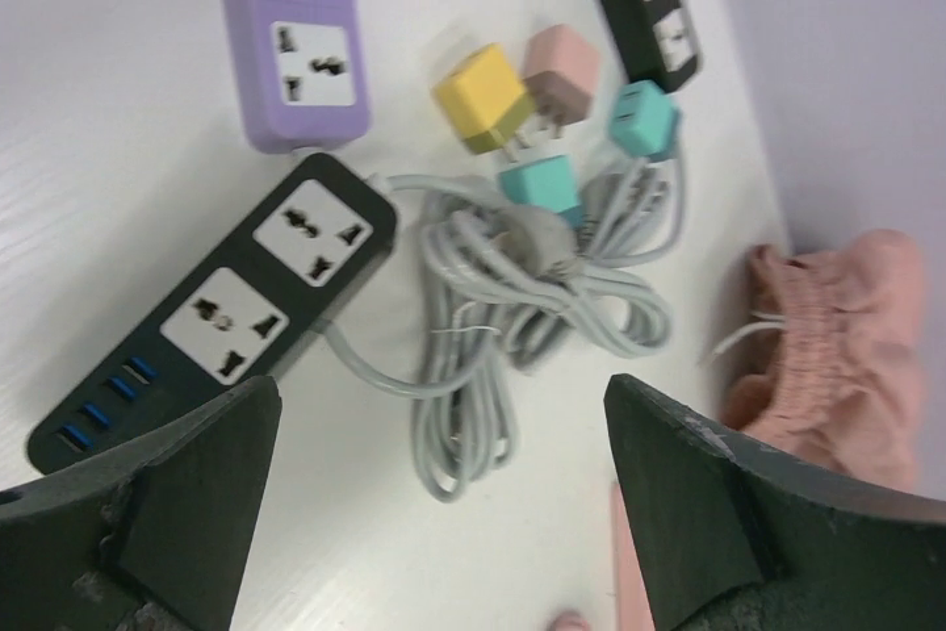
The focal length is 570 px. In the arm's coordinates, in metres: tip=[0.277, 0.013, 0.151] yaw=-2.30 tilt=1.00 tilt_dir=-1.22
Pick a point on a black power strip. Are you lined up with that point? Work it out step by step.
Black power strip: at (218, 310)
Where the gripper would land if it went straight down: (299, 355)
Error right in the picture ≈ -0.030 m
Error up in the picture ≈ 0.019 m
Picture right, in the arm's axes = (cos(yaw), sin(yaw)) = (cos(-2.30), sin(-2.30)) = (-0.666, -0.746)
Picture up, in the arm's axes = (-sin(yaw), cos(yaw)) = (0.746, -0.666)
Move = error right · picture right + error up · picture up = -0.030 · (-0.666, -0.746) + 0.019 · (0.746, -0.666) = (0.034, 0.010) m
Goal = tip + move = (0.277, 0.013) + (0.034, 0.010) = (0.311, 0.023) m
Distance to move = √(0.034² + 0.010²) = 0.035 m
Lined up (within 0.02 m)? 0.035 ≥ 0.02, so no
